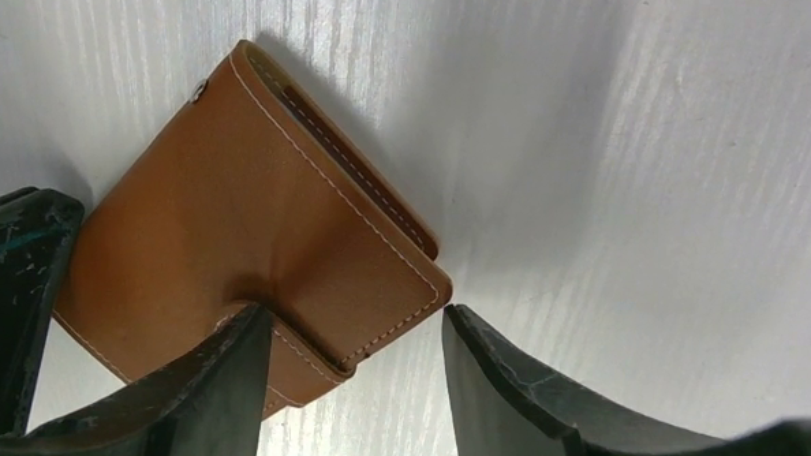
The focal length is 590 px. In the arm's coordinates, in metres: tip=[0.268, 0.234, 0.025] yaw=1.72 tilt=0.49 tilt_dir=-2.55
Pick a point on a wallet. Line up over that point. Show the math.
Wallet: at (253, 213)
Spot straight below the gripper: (357, 308)
Error right in the image ≈ -0.026 m
Error up in the image ≈ 0.024 m
Image right, in the arm's axes = (cos(yaw), sin(yaw)) = (cos(1.72), sin(1.72)) = (-0.149, 0.989)
Image up, in the arm's axes = (-sin(yaw), cos(yaw)) = (-0.989, -0.149)
Move = error right · image right + error up · image up = -0.026 · (-0.149, 0.989) + 0.024 · (-0.989, -0.149) = (-0.020, -0.029) m
New position = tip + move = (0.268, 0.234) + (-0.020, -0.029) = (0.248, 0.205) m
Length of the move = √((-0.020)² + (-0.029)²) = 0.035 m
Lined up before moving (within 0.02 m)? 0.035 ≥ 0.02, so no
